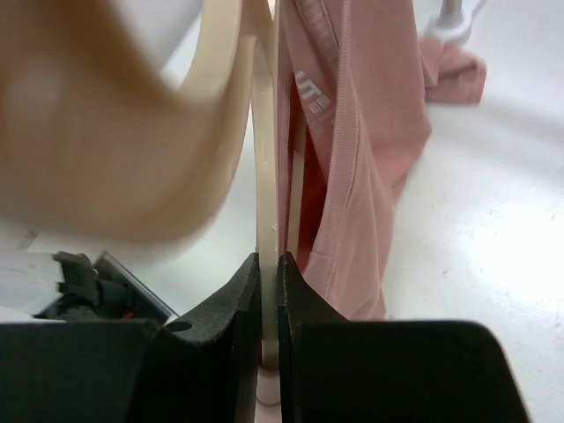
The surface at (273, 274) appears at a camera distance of 116 millimeters.
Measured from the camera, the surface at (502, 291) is 383 millimeters away.
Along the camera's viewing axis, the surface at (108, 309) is 520 millimeters out.
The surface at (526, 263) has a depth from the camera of 383 millimeters.
